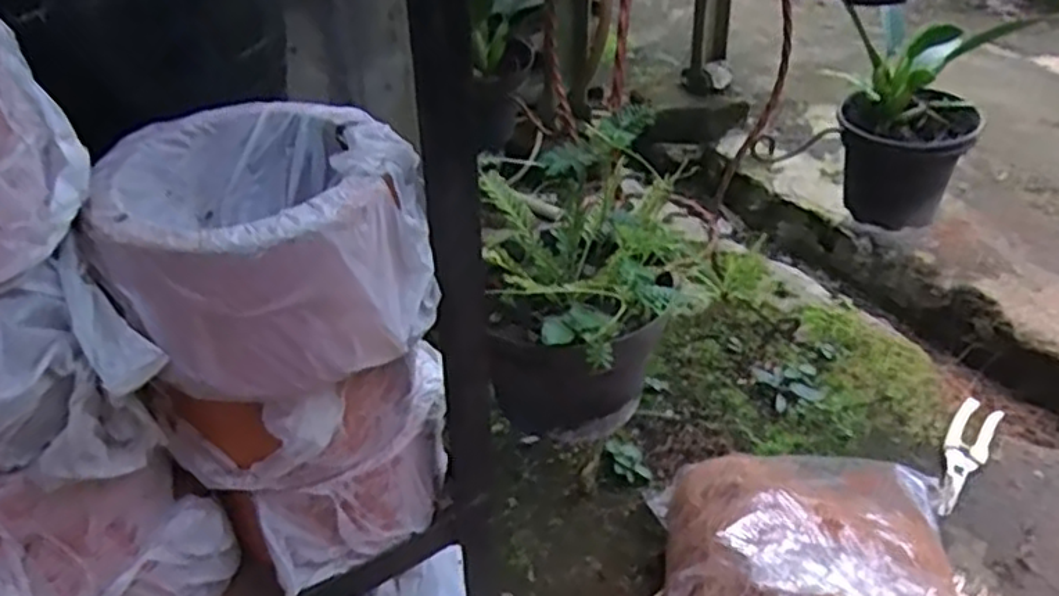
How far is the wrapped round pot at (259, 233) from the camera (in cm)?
39.8
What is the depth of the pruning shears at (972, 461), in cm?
97.1
